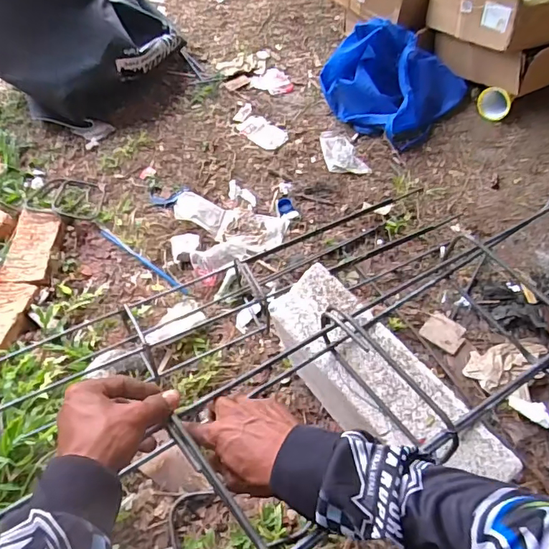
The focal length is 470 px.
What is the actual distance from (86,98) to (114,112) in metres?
0.078

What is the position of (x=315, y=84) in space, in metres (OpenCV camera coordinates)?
(0.102, -0.476, 1.184)

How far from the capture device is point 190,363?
2.551 feet

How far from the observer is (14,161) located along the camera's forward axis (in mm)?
1029

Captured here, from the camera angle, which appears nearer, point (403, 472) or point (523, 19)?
point (403, 472)

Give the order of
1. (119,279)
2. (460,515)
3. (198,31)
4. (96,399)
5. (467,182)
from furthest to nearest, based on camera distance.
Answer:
(198,31), (467,182), (119,279), (96,399), (460,515)

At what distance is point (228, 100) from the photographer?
1162 mm

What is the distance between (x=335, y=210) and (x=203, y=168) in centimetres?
30.7

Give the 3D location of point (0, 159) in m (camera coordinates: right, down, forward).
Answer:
(-0.592, -0.248, 1.024)

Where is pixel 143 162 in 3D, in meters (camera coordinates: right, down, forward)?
(-0.290, -0.249, 1.047)

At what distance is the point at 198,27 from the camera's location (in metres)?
1.341

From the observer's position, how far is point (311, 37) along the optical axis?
1295 millimetres

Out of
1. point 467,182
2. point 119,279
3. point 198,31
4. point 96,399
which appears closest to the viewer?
point 96,399

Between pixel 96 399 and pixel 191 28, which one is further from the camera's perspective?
pixel 191 28

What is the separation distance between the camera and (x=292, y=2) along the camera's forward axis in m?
1.367

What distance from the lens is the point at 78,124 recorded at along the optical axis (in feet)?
3.545

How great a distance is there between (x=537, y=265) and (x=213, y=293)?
60.1cm

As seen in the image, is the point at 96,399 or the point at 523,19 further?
the point at 523,19

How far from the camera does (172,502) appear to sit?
66.5cm

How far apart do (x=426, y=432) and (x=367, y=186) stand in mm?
601

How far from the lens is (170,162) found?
41.28 inches

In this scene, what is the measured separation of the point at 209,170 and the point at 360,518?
32.80 inches

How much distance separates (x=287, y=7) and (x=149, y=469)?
1262mm
